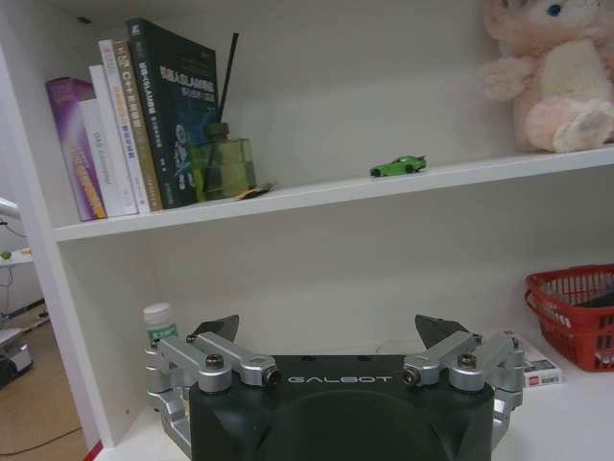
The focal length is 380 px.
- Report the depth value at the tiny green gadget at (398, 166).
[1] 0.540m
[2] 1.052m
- [1] 0.540m
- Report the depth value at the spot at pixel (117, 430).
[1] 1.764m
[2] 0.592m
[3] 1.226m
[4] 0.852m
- [2] 0.592m
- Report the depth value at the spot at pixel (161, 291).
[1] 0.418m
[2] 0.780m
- [2] 0.780m
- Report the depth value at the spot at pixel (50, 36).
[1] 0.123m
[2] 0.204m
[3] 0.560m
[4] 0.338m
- [3] 0.560m
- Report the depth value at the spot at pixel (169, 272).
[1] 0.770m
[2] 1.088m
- [1] 0.770m
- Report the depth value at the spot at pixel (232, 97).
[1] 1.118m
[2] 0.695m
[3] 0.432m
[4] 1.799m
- [2] 0.695m
